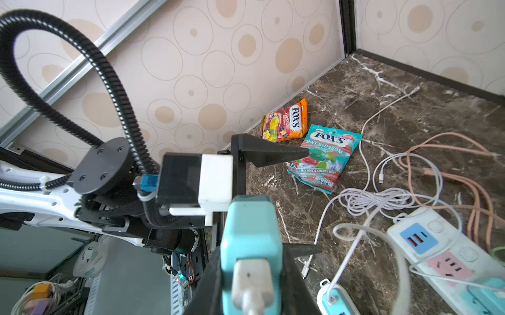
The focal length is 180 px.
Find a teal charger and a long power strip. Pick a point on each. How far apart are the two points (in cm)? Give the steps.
Teal charger: at (251, 233), depth ≈ 7.5 cm
Long power strip: at (421, 234), depth ≈ 28.0 cm
Gap across the image ≈ 28.2 cm
Depth gap = 28.0 − 7.5 = 20.5 cm
Distance = √(gap across the image² + depth gap²) = √(28.2² + 20.5²) = 34.9 cm
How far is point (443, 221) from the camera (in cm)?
27.5
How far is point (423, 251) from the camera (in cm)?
26.9
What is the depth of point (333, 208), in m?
0.389
